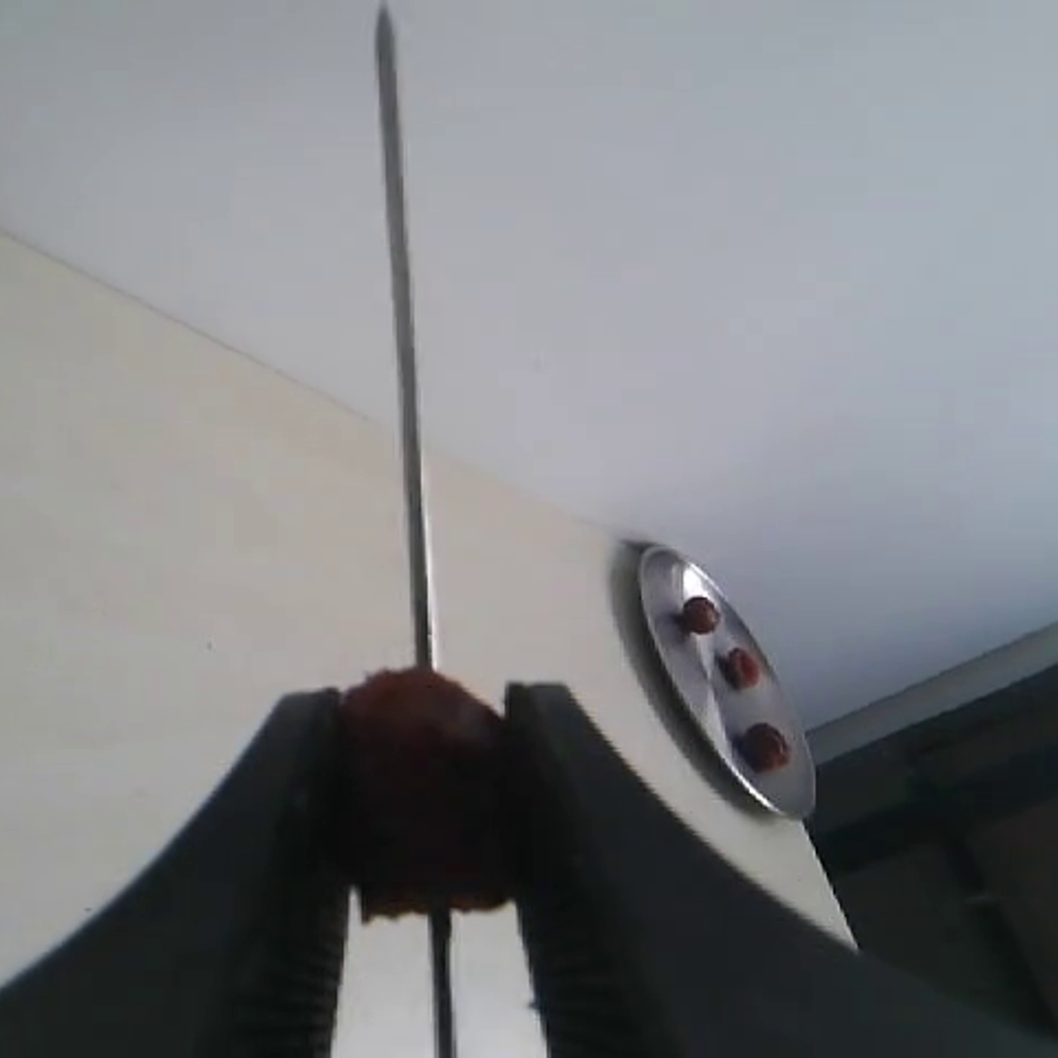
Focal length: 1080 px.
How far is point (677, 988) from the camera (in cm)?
6.4
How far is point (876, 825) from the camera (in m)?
2.07
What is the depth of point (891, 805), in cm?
204.4
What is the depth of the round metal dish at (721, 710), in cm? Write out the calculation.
Physical size ≈ 20.3 cm
Opposite edges: (654, 547), (792, 815)
Size in the image = √((792 − 654)² + (815 − 547)²) = 301 px
Depth = focal length × physical size / size in the image = 1080 × 20.3 / 301 = 72.8 cm
